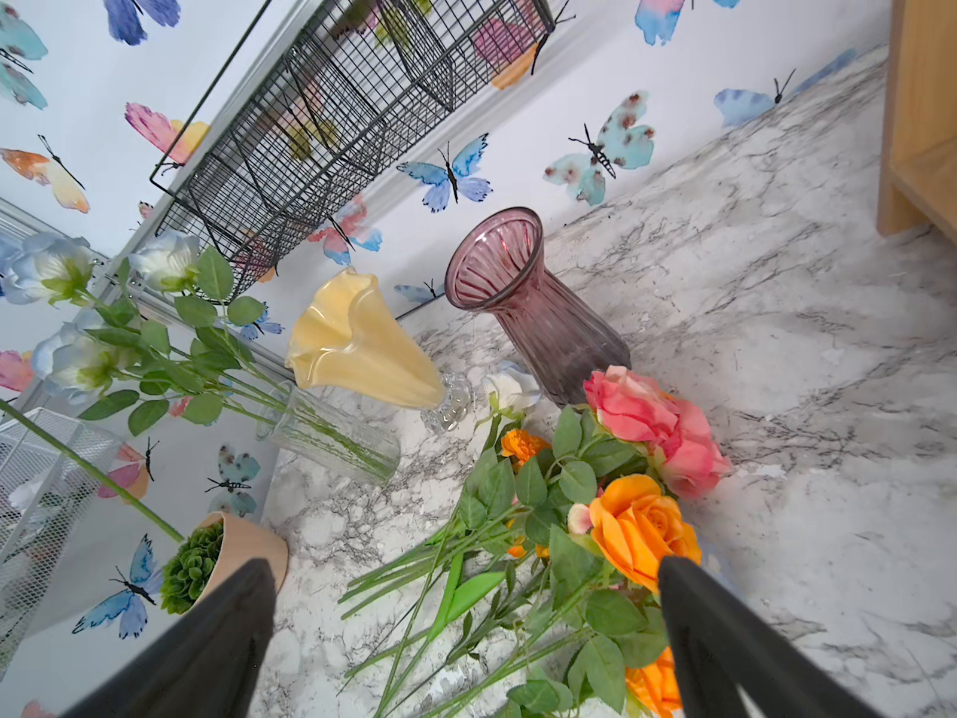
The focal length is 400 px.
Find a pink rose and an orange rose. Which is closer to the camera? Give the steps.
Pink rose: pixel (634, 410), depth: about 33.0 cm
Orange rose: pixel (642, 532), depth: about 27.1 cm
Compare the depths: 27.1 < 33.0
Answer: orange rose
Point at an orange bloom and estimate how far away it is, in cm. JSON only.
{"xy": [527, 442], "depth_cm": 44.6}
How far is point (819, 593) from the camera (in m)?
0.283
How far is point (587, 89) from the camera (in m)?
0.499
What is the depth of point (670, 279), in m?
0.468
